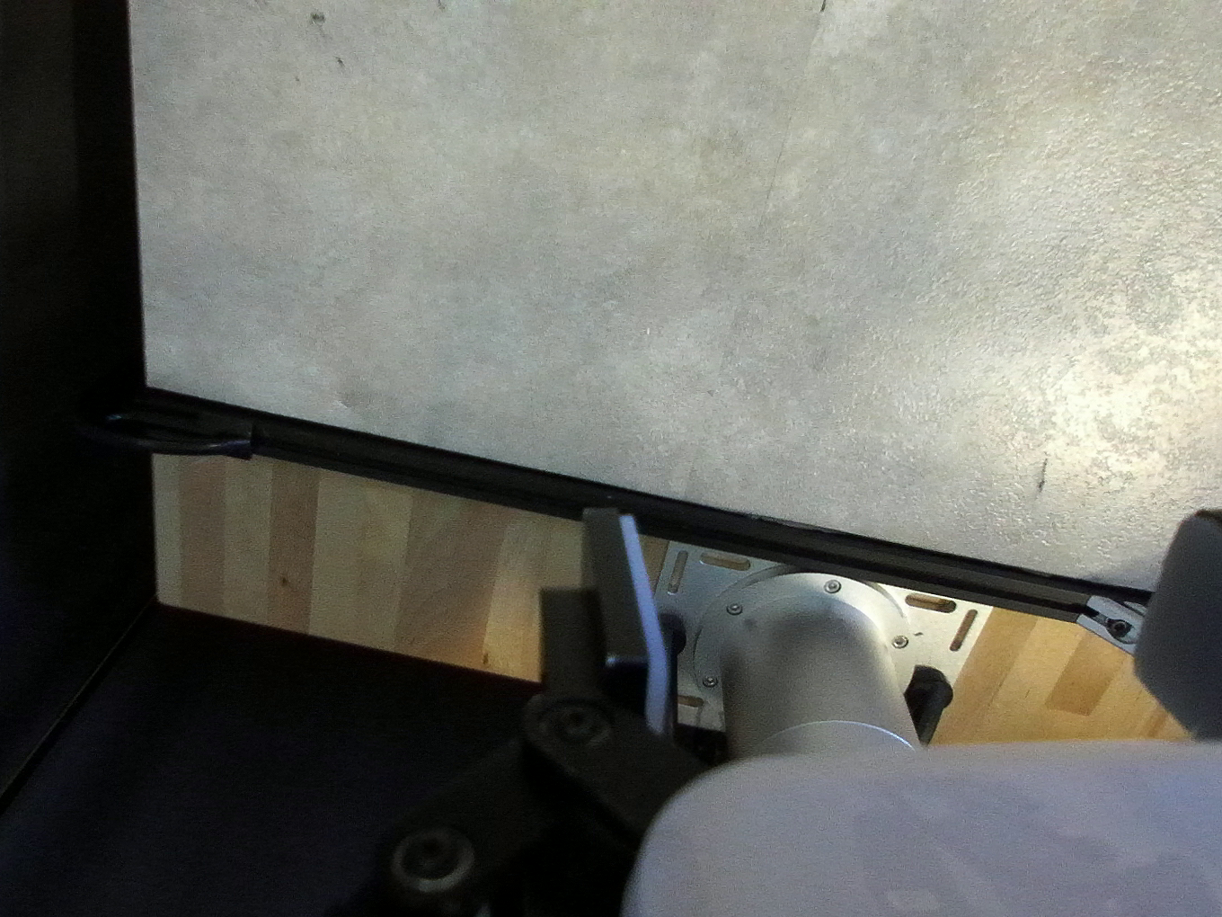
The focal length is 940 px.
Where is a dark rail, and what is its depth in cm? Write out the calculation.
Pixel: (466, 472)
Opposite edges: (90, 408), (1086, 596)
Size in the image = sqrt((1086 - 90)^2 + (596 - 408)^2) = 1014 px
True size: about 55.1 cm
Depth = focal length * true size / size in the image = 940 * 55.1 / 1014 = 51.1 cm
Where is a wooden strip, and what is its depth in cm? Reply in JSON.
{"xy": [375, 557], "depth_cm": 57.6}
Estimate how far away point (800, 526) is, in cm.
51.9
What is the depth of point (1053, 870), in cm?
7.0
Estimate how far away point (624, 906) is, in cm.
7.5
